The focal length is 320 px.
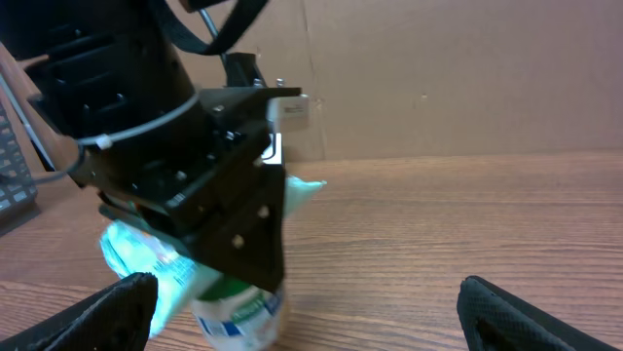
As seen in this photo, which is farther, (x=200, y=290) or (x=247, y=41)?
(x=247, y=41)

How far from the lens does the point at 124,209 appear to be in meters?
0.15

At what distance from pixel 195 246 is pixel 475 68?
1.750ft

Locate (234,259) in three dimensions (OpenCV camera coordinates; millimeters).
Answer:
(-38, 44, 161)

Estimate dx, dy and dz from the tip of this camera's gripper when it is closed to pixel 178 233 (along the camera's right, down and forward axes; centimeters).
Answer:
(-5.5, -1.0, 3.9)

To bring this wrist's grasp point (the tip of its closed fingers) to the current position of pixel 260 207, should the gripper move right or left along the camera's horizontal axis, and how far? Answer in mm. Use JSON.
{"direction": "left", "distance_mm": 25}

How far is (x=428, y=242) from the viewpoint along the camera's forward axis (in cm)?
38.1

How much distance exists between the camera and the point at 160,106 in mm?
132

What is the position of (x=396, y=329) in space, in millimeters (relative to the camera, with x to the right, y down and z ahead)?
(79, 140, 284)

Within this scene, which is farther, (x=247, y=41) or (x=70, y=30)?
(x=247, y=41)

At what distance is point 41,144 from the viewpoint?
945 mm

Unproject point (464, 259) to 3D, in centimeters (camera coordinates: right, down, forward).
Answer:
(17.2, 9.4, 34.6)

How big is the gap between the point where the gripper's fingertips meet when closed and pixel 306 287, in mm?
267

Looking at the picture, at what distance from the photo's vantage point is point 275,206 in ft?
0.59

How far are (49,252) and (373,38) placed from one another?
631 mm

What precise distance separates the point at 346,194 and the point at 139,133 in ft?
1.35

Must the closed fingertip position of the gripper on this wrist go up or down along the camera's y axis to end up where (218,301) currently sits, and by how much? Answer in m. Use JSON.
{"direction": "down", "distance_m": 0.040}

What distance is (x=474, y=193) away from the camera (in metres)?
0.46

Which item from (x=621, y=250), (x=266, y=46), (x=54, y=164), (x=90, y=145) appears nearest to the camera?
(x=90, y=145)

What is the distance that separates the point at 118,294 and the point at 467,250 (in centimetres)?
36.7

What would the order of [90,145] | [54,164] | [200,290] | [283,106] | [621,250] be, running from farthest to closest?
[54,164] > [621,250] > [283,106] > [200,290] > [90,145]

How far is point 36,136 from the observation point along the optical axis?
3.072 feet

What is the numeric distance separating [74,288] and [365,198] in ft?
1.37

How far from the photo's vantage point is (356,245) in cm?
39.8

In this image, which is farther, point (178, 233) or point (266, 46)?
point (266, 46)

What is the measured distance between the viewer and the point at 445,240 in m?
0.38

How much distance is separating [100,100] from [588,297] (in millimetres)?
393
